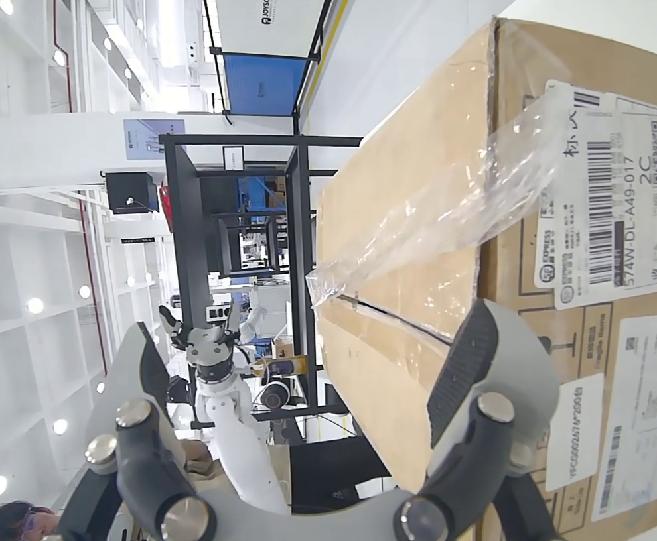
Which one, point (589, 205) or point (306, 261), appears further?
point (306, 261)

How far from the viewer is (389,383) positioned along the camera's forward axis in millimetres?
218

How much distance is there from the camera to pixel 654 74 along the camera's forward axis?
0.417 feet

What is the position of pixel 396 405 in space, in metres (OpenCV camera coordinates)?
(0.044, 0.090, 0.208)

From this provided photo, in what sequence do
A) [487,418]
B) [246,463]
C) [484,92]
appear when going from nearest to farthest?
[487,418], [484,92], [246,463]

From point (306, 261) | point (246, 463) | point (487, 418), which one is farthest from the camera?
point (306, 261)

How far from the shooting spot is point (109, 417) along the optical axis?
7.6cm

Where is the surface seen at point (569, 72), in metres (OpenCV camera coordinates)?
(0.090, -0.074, 0.119)

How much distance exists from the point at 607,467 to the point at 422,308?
0.113 m

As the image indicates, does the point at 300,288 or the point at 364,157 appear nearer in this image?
the point at 364,157

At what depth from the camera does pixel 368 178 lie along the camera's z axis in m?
0.237

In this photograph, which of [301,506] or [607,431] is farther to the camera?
[301,506]

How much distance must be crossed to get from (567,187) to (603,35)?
7.39 inches

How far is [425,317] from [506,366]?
0.089 meters

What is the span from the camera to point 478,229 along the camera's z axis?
128 mm

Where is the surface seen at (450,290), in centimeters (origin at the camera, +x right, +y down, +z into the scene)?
(5.4, 1.0, 14.5)

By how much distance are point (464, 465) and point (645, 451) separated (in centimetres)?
16.1

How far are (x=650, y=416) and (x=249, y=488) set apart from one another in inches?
23.61

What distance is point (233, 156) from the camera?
9.084 ft

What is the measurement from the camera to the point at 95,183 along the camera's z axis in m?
2.859

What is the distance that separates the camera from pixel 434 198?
0.152 m

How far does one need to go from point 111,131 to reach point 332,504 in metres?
3.271

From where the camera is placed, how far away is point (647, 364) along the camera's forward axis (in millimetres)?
140
